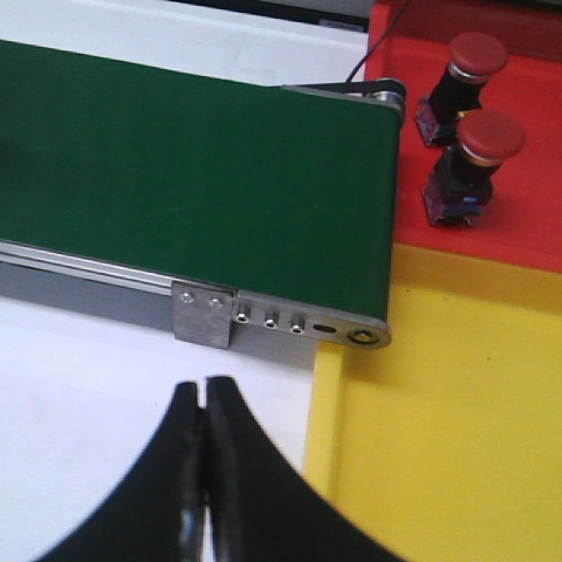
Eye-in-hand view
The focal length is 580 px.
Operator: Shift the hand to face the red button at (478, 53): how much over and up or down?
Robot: 17.7 cm to the right, 6.9 cm up
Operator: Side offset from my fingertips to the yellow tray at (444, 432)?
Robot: 13.3 cm to the right
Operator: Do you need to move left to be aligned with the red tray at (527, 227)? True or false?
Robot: false
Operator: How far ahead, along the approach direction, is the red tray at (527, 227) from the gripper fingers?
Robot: 28.6 cm
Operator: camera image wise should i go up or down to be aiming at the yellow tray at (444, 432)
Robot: down
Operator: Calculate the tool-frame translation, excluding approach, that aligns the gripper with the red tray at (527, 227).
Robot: 21.9 cm to the right, 4.3 cm down
